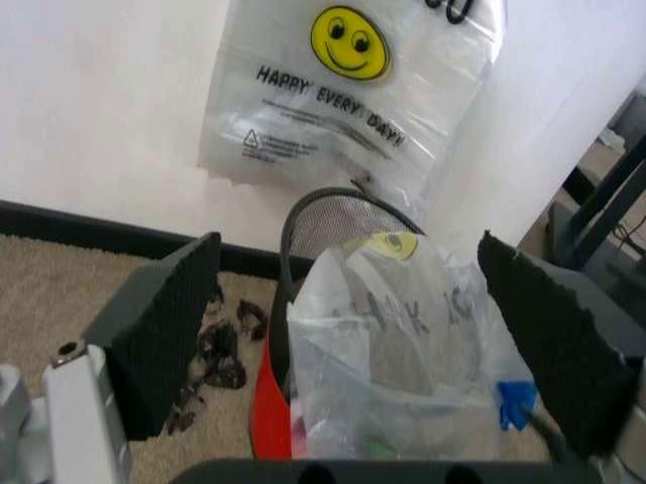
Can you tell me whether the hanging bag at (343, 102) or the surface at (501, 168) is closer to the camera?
The hanging bag at (343, 102) is closer to the camera.
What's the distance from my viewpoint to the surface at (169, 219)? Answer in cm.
It's about 55.5 centimeters away.
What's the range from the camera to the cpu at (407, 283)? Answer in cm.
I can't tell, because I don't see any cpu.
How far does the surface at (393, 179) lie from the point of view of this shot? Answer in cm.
That's 47.2 centimeters.
